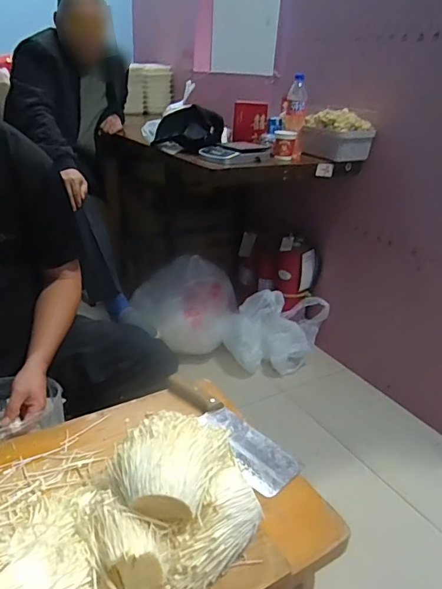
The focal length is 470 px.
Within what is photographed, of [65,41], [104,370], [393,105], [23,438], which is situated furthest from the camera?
[65,41]

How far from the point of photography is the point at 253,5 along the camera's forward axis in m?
2.12

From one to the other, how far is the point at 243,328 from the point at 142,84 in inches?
67.07

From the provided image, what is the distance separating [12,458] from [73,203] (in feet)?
3.33

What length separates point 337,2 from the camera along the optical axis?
1673 millimetres

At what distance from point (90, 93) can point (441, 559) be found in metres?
1.93

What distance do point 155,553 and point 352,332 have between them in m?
1.50

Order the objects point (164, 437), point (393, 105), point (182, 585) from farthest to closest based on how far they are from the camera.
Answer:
point (393, 105)
point (164, 437)
point (182, 585)

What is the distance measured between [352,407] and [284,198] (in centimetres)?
86.0

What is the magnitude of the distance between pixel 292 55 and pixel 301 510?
5.900 ft

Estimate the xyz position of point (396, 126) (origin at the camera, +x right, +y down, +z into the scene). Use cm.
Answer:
(55.8, -53.1, 147.7)

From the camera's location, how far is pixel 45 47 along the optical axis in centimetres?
168.9

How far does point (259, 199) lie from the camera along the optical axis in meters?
2.00

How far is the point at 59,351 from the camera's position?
0.99 meters

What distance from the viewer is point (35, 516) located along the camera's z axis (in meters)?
0.61

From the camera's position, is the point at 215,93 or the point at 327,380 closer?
the point at 327,380

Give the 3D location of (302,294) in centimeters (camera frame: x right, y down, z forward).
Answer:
(34.2, -0.1, 195.4)

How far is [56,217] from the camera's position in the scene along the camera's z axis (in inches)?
40.89

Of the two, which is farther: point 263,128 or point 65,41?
point 65,41

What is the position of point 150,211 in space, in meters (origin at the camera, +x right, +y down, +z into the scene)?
(-0.288, -0.338, 1.903)

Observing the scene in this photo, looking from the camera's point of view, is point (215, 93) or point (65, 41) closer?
point (65, 41)

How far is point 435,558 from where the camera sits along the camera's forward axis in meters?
1.17

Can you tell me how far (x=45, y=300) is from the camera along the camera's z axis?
3.370 feet
